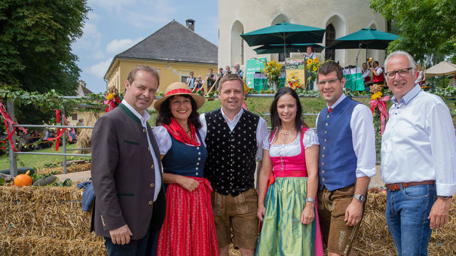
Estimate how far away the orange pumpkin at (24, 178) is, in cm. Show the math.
Endpoints: (13, 184), (31, 177)
Real size ≈ 24.1 cm
Size in pixels = √((31 − 13)² + (184 − 177)²) = 19 px
Focal length ≈ 390 px
Distance = focal length × real size / size in pixels = 390 × 24.1 / 19 = 494.7 cm
